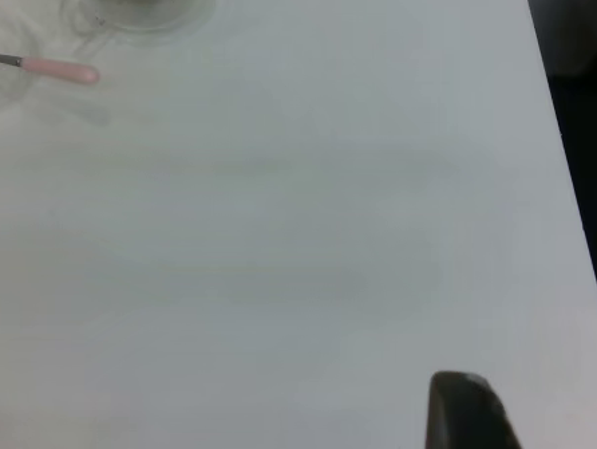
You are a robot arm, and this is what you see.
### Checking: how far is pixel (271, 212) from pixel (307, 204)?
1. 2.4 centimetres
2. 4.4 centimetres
1

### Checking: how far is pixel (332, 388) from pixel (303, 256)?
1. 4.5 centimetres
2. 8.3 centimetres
2

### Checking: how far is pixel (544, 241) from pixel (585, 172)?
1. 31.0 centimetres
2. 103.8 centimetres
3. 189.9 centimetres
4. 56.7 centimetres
1

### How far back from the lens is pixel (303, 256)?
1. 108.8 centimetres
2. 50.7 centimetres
2

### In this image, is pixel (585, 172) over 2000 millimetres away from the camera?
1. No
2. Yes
1

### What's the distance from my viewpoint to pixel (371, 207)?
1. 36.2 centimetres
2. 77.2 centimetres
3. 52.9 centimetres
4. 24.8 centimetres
3

